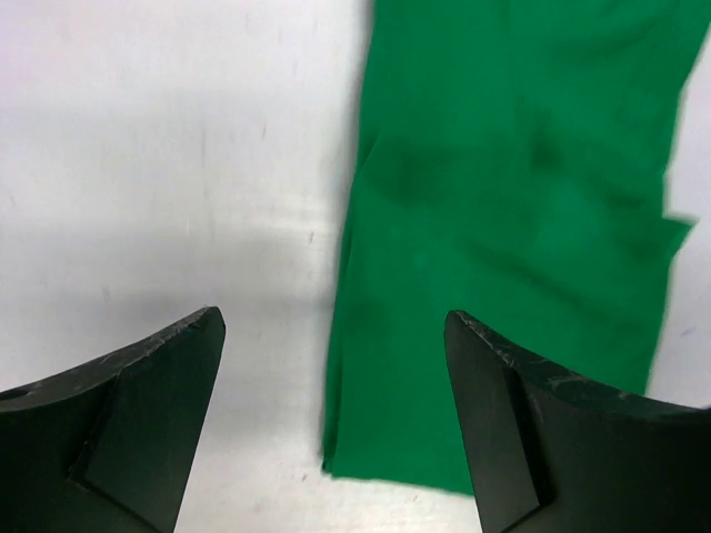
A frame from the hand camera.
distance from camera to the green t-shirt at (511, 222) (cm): 25.1
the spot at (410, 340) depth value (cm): 24.8
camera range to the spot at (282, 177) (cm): 24.3
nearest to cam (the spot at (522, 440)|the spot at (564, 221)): spot at (522, 440)
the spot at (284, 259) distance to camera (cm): 24.4
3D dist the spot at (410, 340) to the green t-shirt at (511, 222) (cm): 8.9
